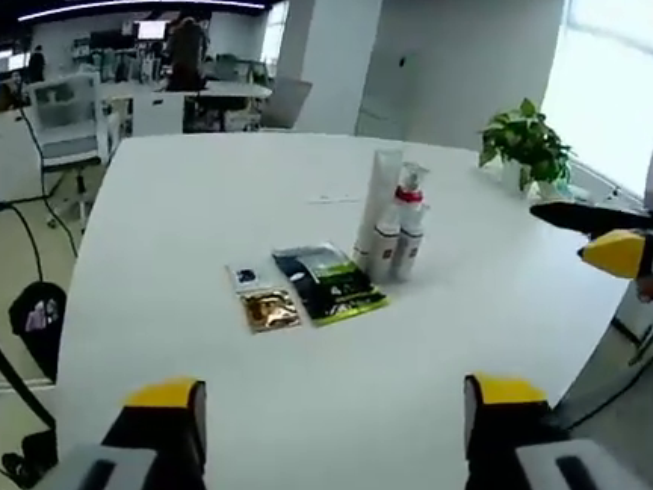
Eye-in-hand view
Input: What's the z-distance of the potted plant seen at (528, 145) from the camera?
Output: about 93.5cm
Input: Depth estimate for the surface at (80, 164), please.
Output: about 137.3cm
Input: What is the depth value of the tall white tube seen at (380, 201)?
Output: about 42.0cm
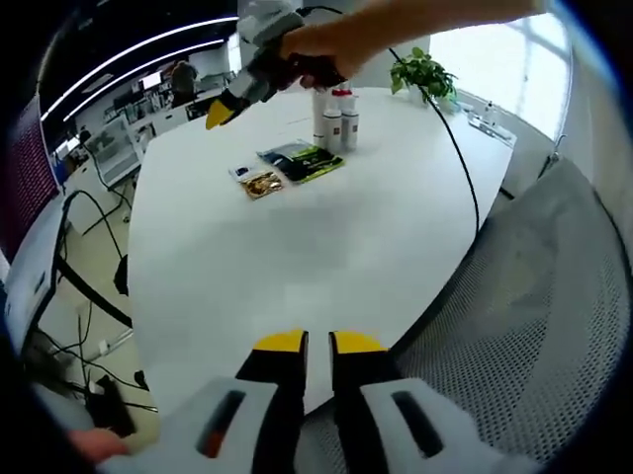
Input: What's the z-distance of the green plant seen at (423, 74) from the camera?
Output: about 72.9cm
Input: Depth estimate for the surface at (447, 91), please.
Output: about 78.8cm
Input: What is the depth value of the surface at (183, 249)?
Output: about 24.4cm
